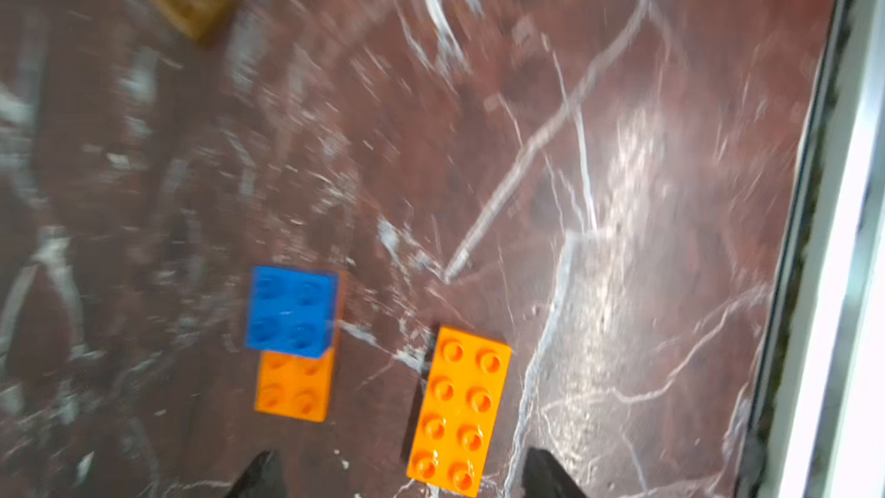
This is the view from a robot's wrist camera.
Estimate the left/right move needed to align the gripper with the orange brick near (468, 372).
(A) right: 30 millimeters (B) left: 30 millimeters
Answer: A
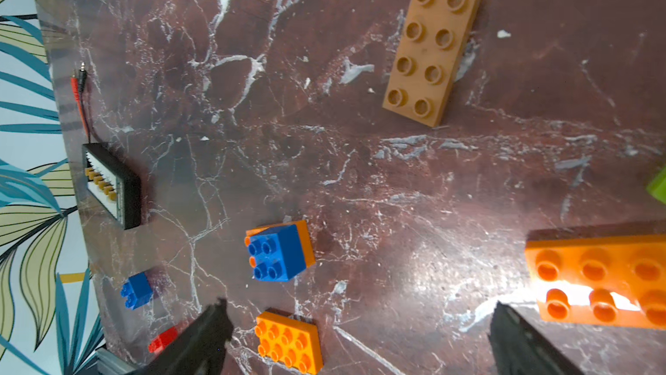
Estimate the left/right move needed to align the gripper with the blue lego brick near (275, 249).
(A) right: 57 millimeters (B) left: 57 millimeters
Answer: B
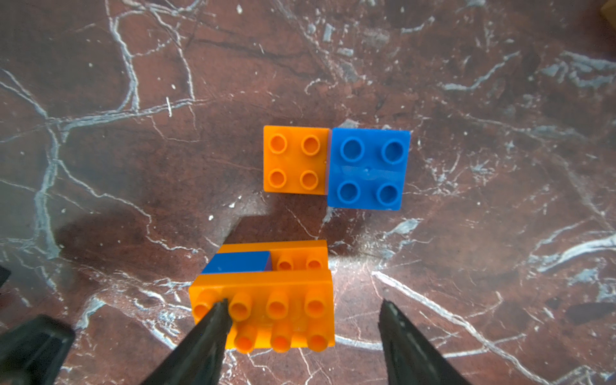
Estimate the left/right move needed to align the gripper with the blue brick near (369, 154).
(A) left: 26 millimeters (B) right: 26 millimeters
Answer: B
